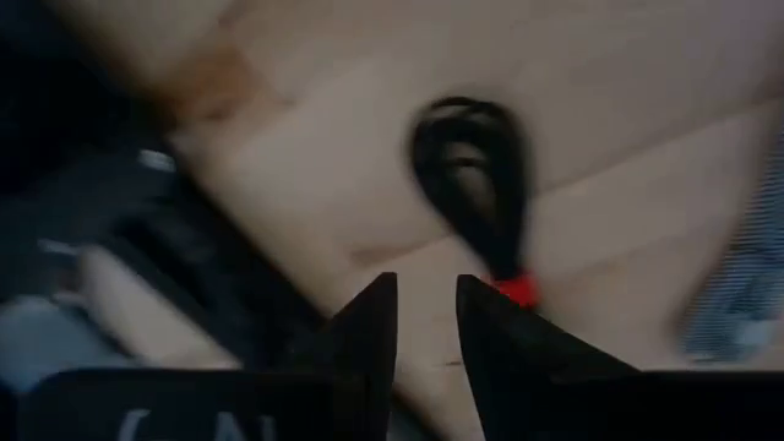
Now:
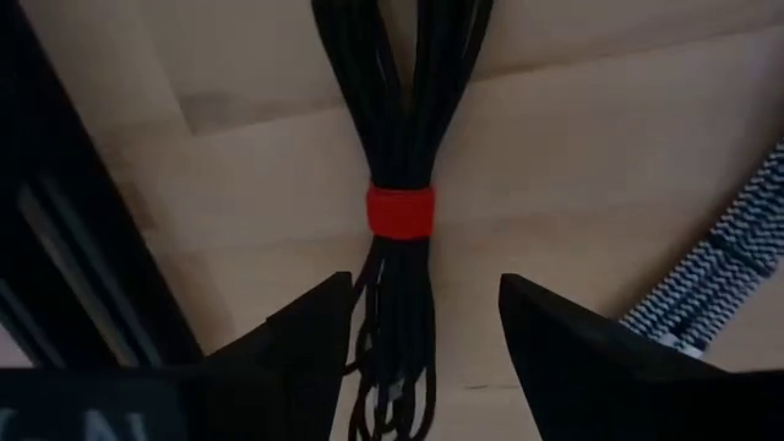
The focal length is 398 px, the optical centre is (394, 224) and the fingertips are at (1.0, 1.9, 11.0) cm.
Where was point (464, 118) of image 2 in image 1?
[538, 221]
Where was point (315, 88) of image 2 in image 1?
[428, 229]
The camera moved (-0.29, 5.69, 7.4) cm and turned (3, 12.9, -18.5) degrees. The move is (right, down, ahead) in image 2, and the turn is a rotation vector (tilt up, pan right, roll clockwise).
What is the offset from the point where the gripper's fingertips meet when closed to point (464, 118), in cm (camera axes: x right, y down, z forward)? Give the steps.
In image 1: (538, 221)
Lens distortion: small
With the camera's turn undone = (538, 221) rotated by (-3, -12.9, 18.5) degrees = (435, 271)
Disparity in y = 271 − 118 = 153 px
Pixels from centre = 271 − 224 = 47 px
Depth = (focal length × move down − pixels from centre × move ahead) / disparity = (398 × 5.69 − 47 × 7.4) / 153 = (2264.62 − 347.8) / 153 = 1916.82 / 153 = 12.5 cm
Right of the camera = (x − centre x) × depth / focal length = (464 − 394) × 12.5 / 398 = 2.2 cm
Down from the camera = (y − centre y) × depth / focal length = (118 − 224) × 12.5 / 398 = -3.3 cm
From the fingertips = (right, down, depth) − fingertips = (2.2, -3.3, 12.5) − (1.0, 1.9, 11.0) = (1.2, -5.2, 1.5) cm
Between the fingers? no
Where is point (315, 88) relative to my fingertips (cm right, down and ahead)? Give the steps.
In image 1: (428, 229)
Lens distortion: small
With the camera's turn undone = (428, 229) rotated by (-3, -12.9, 18.5) degrees = (333, 246)
Disparity in y = 246 − 88 = 158 px
Pixels from centre = 246 − 224 = 22 px
Depth = (focal length × move down − pixels from centre × move ahead) / disparity = (398 × 5.69 − 22 × 7.4) / 158 = (2264.62 − 162.8) / 158 = 2101.82 / 158 = 13.3 cm
Right of the camera = (x − centre x) × depth / focal length = (315 − 394) × 13.3 / 398 = -2.6 cm
Down from the camera = (y − centre y) × depth / focal length = (88 − 224) × 13.3 / 398 = -4.5 cm
From the fingertips = (right, down, depth) − fingertips = (-2.6, -4.5, 13.3) − (1.0, 1.9, 11.0) = (-3.6, -6.4, 2.3) cm
Between the fingers? no
